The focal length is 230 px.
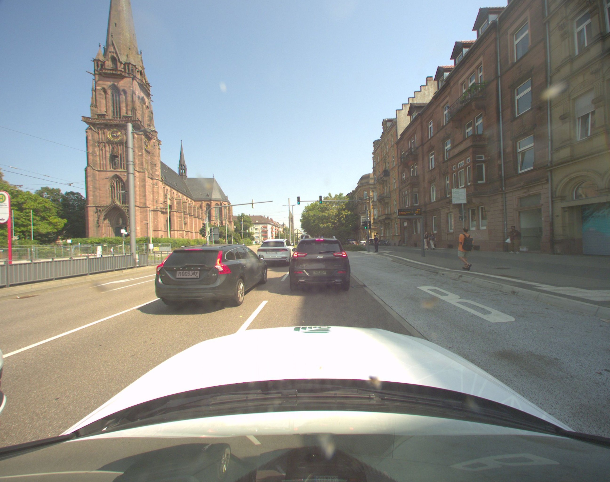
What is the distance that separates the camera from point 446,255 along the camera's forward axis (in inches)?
626

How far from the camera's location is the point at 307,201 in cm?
2373

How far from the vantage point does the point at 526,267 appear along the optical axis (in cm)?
908

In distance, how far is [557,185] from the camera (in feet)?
40.6

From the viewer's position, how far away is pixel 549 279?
21.1ft

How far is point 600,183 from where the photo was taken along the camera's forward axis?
10.5 m

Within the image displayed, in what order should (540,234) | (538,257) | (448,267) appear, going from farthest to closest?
(540,234) → (538,257) → (448,267)

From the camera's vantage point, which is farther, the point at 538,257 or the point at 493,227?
the point at 493,227

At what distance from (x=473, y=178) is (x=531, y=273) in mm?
11824

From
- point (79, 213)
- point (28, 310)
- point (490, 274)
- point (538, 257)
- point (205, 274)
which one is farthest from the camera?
point (79, 213)

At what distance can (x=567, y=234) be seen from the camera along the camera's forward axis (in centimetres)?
1223

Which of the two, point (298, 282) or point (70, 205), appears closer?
point (298, 282)

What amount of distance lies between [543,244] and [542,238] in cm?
36

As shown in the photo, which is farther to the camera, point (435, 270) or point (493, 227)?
point (493, 227)

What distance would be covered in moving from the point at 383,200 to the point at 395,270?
32.6 metres

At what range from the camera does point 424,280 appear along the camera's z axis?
7.69m

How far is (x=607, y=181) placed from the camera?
10347 millimetres

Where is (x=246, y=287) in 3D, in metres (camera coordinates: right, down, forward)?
(-1.67, 1.26, 6.09)

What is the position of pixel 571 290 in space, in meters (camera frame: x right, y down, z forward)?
(5.67, 1.09, 4.93)

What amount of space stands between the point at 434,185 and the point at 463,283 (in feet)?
72.2

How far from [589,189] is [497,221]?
4.46 m

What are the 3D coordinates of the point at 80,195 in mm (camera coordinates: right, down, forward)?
(-70605, -13454, 70291)

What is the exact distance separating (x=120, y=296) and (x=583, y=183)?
2105 centimetres
